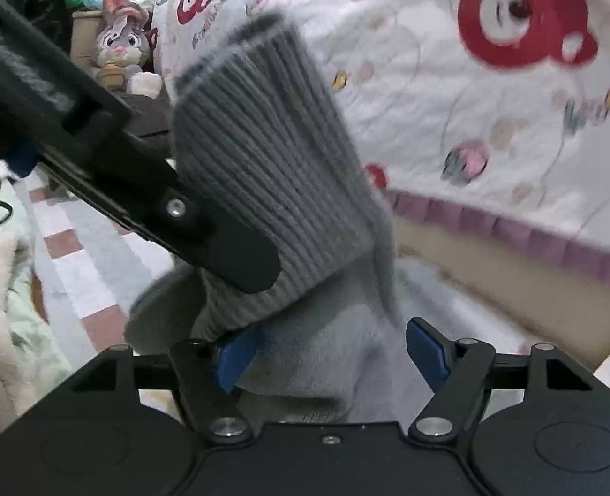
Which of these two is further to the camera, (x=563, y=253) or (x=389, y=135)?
(x=389, y=135)

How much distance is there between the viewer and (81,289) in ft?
1.256

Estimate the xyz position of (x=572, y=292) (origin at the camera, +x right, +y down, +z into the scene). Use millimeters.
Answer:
(407, 68, 420)

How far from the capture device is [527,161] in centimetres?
43.2

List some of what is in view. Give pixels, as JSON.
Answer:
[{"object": "grey sweater", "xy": [314, 358]}]

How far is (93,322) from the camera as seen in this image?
1.140ft

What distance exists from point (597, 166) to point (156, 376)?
1.793ft

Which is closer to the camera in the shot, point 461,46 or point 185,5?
point 461,46

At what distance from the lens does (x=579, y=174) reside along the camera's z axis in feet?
1.243

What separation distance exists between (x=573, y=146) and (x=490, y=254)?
219 millimetres

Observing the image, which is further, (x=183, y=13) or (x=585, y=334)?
(x=183, y=13)

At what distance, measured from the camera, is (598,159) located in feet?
1.159

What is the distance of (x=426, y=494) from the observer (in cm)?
4.1

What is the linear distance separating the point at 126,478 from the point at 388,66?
0.636m

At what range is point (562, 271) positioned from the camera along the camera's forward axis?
1.386 ft

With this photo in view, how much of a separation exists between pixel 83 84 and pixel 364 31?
2.062ft

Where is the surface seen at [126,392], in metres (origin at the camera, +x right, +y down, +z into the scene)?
(-0.040, 0.031, 0.066)

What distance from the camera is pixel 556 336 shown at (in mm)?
459
